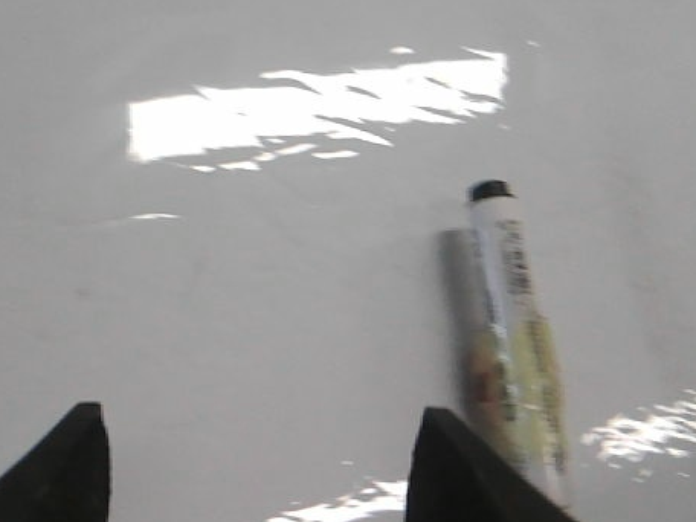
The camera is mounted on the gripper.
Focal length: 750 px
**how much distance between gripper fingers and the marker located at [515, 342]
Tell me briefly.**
Approximately 165 millimetres.

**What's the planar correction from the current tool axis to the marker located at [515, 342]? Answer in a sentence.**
Shift 88 millimetres to the right and 50 millimetres down.

